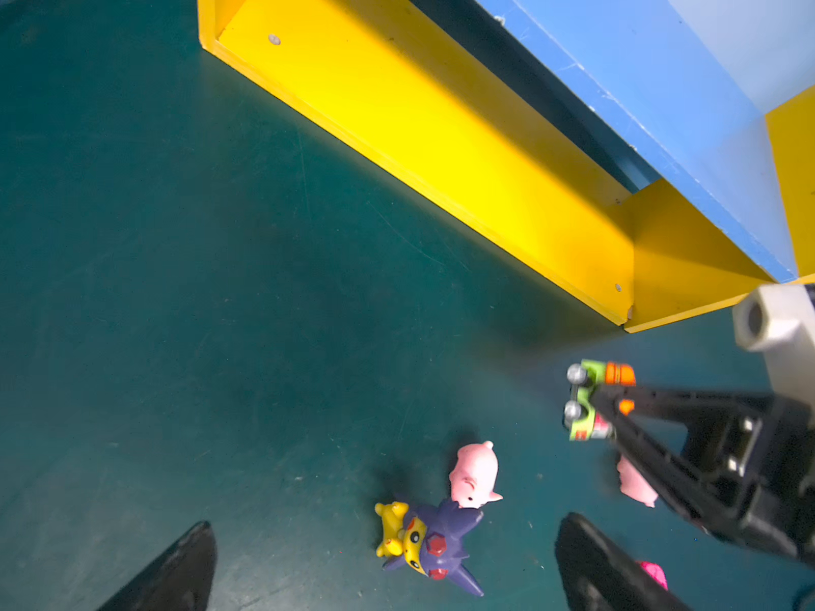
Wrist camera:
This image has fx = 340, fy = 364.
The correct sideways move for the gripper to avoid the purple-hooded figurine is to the left.
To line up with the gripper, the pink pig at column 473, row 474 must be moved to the left in this image.
